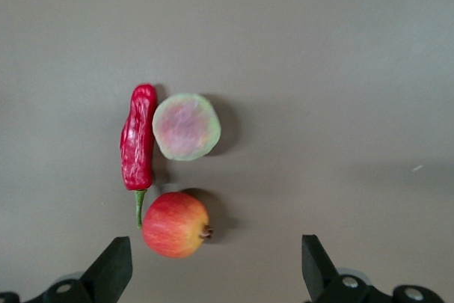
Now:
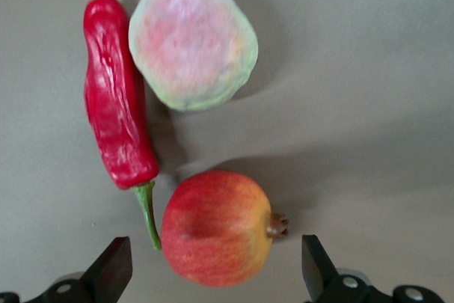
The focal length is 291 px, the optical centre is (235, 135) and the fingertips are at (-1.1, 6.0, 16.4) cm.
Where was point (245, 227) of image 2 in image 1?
[187, 228]
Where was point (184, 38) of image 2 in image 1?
[178, 131]
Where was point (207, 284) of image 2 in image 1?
[160, 253]
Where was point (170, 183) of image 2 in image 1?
[156, 192]
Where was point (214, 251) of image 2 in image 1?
[167, 236]
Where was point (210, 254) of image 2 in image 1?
[165, 237]
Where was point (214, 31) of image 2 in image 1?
[194, 130]
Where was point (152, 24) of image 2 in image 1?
[165, 120]
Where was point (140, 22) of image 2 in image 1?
[160, 117]
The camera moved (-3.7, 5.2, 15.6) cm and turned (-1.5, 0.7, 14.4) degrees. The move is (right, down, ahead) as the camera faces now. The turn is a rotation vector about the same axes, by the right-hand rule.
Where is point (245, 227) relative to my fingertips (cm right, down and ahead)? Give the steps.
In image 1: (187, 228)
Lens distortion: small
Corrected for the turn = (187, 228) rotated by (1.5, -0.7, -14.4) degrees = (207, 229)
Disparity in x = 207 - 245 = -38 px
Pixels from centre = 207 - 235 = -28 px
Depth = (focal length * move right - pixels from centre * move ahead) / disparity = (291 * (-3.7) - (-28) * 15.6) / (-38) = (-1076.7 - (-436.8)) / (-38) = -639.9 / (-38) = 16.8 cm
Right of the camera = (x - centre x) * depth / focal length = (245 - 235) * 16.8 / 291 = 0.6 cm
Down from the camera = (y - centre y) * depth / focal length = (227 - 135) * 16.8 / 291 = 5.3 cm
From the fingertips = (right, down, depth) - fingertips = (0.6, 5.3, 16.8) - (-1.1, 6.0, 16.4) = (1.7, -0.7, 0.4) cm
Between the fingers? maybe
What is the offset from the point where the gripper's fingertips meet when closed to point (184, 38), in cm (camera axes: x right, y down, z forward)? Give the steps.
In image 1: (178, 131)
Lens distortion: small
Corrected for the turn = (178, 131) rotated by (1.5, -0.7, -14.4) degrees = (174, 138)
Disparity in y = 138 - 38 = 100 px
Pixels from centre = 138 - 135 = 3 px
Depth = (focal length * move down - pixels from centre * move ahead) / disparity = (291 * 5.2 - 3 * 15.6) / 100 = (1513.2 - 46.8) / 100 = 1466.4 / 100 = 14.7 cm
Right of the camera = (x - centre x) * depth / focal length = (184 - 235) * 14.7 / 291 = -2.6 cm
Down from the camera = (y - centre y) * depth / focal length = (38 - 135) * 14.7 / 291 = -4.9 cm
From the fingertips = (right, down, depth) - fingertips = (-2.6, -4.9, 14.7) - (-1.1, 6.0, 16.4) = (-1.5, -10.9, -1.7) cm
Between the fingers? no
